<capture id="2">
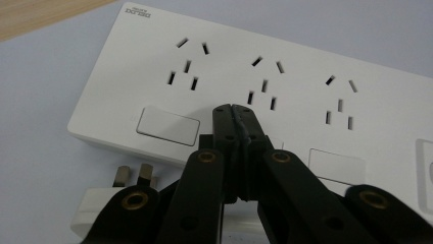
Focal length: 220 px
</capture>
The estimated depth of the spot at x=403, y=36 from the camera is 174 mm.
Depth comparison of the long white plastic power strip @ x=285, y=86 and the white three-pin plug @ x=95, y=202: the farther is the long white plastic power strip.
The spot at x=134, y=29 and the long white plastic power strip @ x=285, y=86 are 92 mm apart.
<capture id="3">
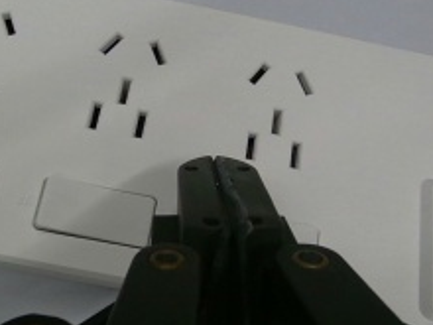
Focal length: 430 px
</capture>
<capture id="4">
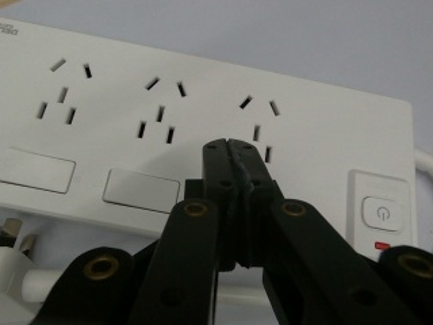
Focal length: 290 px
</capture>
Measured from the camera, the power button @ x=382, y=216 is 128 mm away.
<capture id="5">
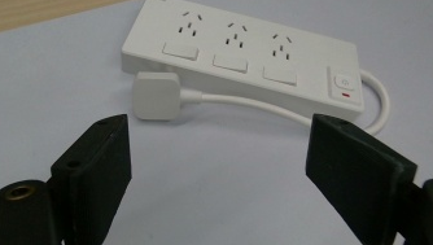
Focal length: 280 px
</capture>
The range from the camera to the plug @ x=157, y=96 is 214 mm.
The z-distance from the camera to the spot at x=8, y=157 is 194 mm.
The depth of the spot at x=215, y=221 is 199 mm.
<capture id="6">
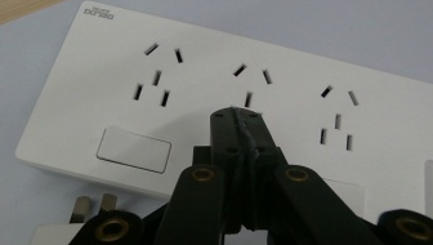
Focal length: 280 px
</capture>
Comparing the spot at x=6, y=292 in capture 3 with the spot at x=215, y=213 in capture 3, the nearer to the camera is the spot at x=215, y=213 in capture 3.
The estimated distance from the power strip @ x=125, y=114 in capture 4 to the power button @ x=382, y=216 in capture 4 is 120 mm.
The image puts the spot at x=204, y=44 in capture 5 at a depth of 253 mm.
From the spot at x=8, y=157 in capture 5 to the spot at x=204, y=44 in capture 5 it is 179 mm.
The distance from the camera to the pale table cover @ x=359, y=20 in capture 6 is 186 mm.
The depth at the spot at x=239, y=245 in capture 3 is 80 mm.
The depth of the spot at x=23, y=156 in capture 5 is 196 mm.
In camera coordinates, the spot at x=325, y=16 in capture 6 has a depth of 185 mm.
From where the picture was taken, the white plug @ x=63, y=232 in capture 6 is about 101 mm away.
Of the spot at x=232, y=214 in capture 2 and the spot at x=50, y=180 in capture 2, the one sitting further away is the spot at x=50, y=180 in capture 2.
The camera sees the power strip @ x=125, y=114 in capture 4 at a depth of 129 mm.
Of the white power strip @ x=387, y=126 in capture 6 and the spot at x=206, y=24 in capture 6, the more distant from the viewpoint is the spot at x=206, y=24 in capture 6.
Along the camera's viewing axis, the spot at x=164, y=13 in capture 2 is 132 mm out.
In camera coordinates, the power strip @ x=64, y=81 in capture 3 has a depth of 119 mm.
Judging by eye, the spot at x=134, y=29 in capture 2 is 127 mm from the camera.
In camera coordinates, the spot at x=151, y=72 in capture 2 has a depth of 120 mm.
